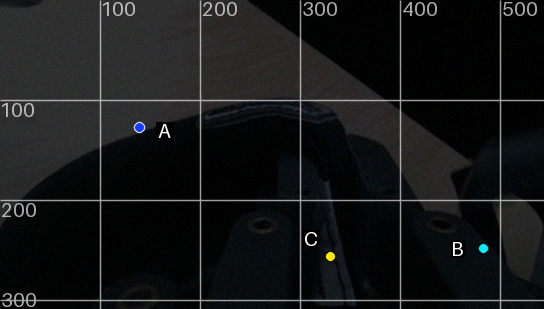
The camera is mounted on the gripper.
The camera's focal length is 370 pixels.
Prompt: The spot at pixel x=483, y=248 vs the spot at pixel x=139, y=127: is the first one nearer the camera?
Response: yes

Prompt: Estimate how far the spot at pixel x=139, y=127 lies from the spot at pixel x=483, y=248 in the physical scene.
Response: Close to 27.0 cm.

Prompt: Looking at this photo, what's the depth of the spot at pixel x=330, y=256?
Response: 8.5 cm from the camera.

